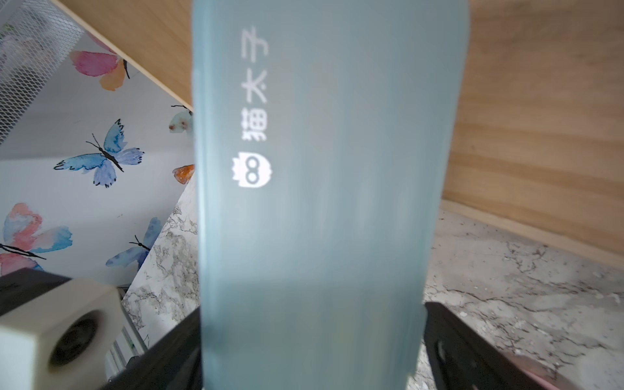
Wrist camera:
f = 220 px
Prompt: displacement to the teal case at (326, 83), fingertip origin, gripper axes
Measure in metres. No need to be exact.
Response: Right by 0.00 m, up by 0.09 m and back by 0.00 m

